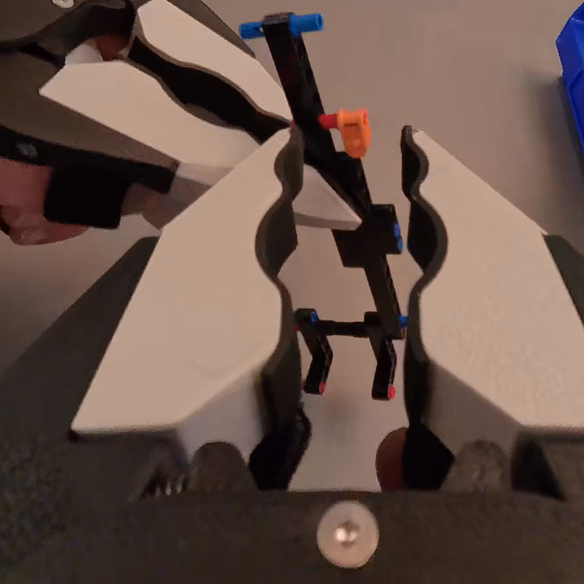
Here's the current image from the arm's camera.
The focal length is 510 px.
what's the real distance the blue pin near [303, 23] to the black lego assembly near [361, 232]
(Unit: centimeters) Format: JSON Answer: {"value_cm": 7.9}
How far is the black lego assembly near [361, 232] beyond the blue pin near [303, 23] as seen from the camera? (Unit: centimeters) Format: JSON Answer: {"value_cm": 5.6}
need distance the spot at [54, 109] to the spot at [229, 296]
(Unit: centimeters) Format: JSON Answer: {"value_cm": 8.8}
What's the spatial distance between the spot at [161, 577] and the spot at [298, 284]? (Unit: centimeters) Format: JSON Answer: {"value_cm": 25.8}
Say whether the spot at [243, 94] is located less than 7 centimeters from the camera that shot this. Format: JSON Answer: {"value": false}
